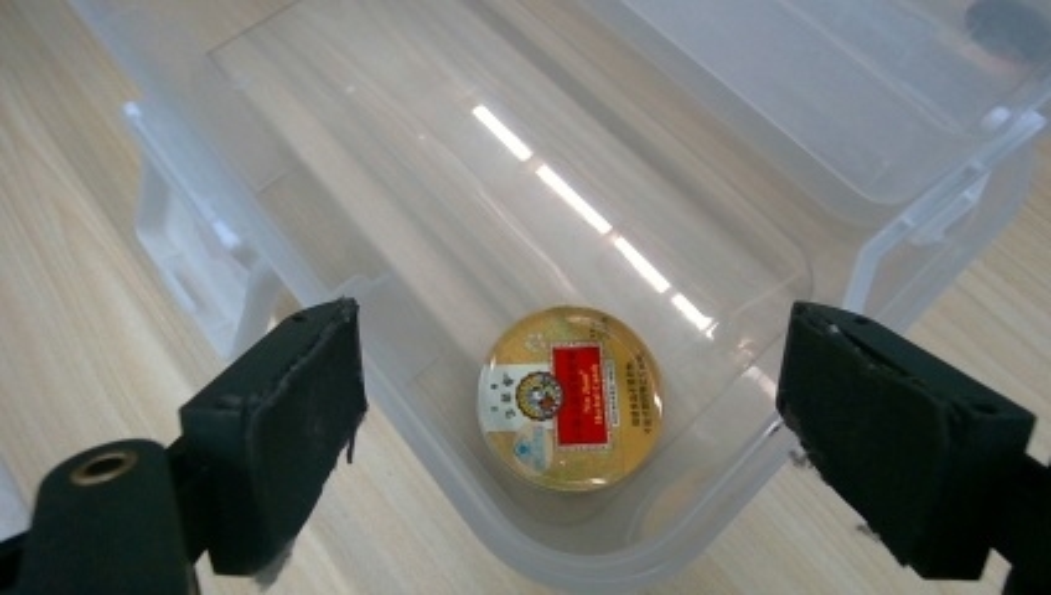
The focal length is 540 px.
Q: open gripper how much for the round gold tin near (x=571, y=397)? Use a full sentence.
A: The real width of the round gold tin near (x=571, y=397) is roughly 6.5 centimetres.
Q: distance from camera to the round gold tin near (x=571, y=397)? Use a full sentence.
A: Measured from the camera, the round gold tin near (x=571, y=397) is 19.7 centimetres away.
